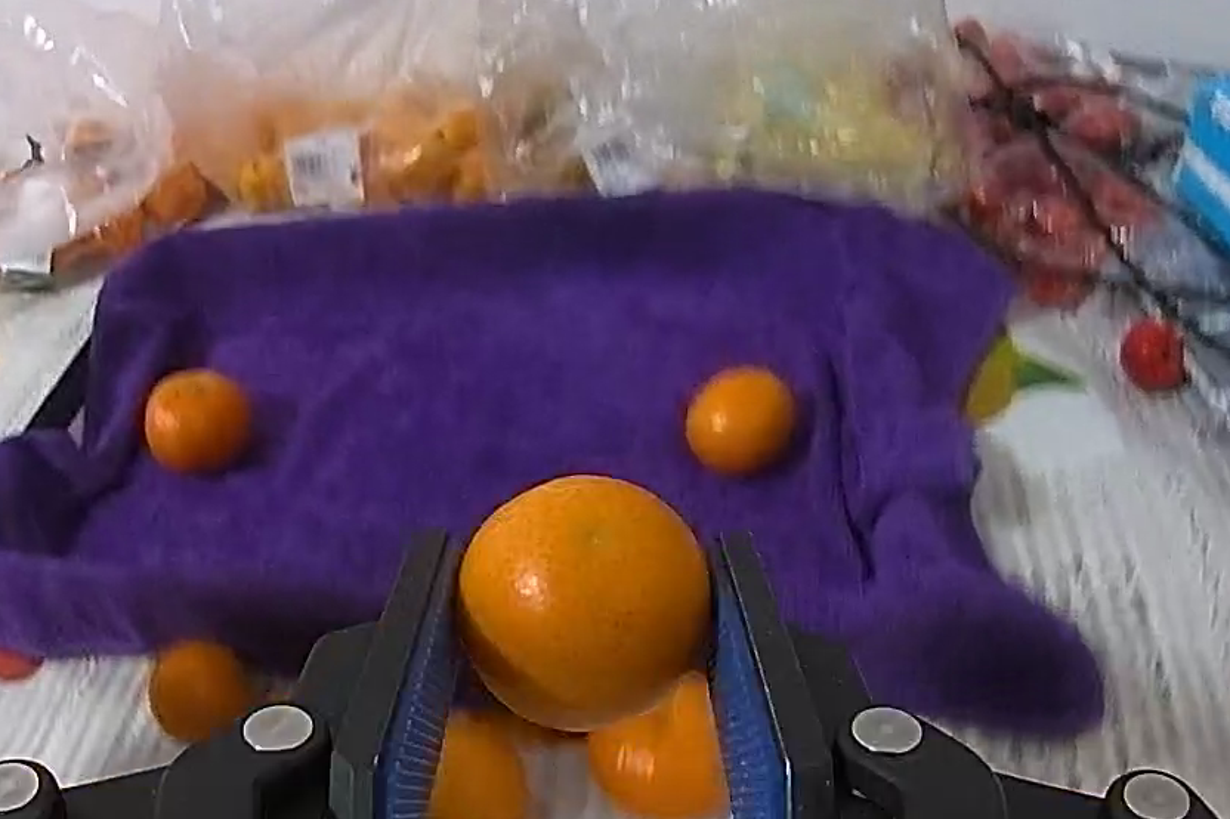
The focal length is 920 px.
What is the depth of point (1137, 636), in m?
0.219
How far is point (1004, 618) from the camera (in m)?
0.206
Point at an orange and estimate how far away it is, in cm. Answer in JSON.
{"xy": [584, 590], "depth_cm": 9.7}
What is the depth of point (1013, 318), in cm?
32.9
